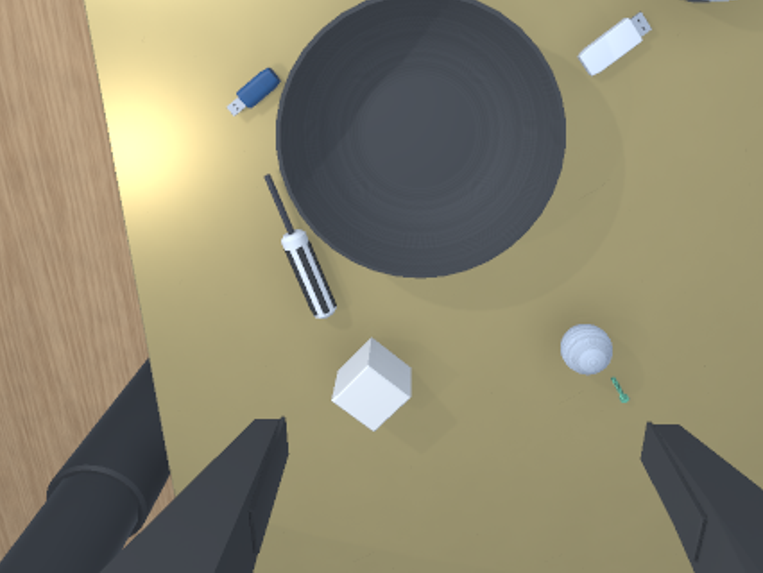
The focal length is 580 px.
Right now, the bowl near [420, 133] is 12.5 in from the gripper tips.
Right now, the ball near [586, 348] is 13.7 in from the gripper tips.
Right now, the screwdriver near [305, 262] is 12.9 in from the gripper tips.
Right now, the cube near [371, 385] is 13.2 in from the gripper tips.
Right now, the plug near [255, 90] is 13.2 in from the gripper tips.
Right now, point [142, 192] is 15.3 in from the gripper tips.
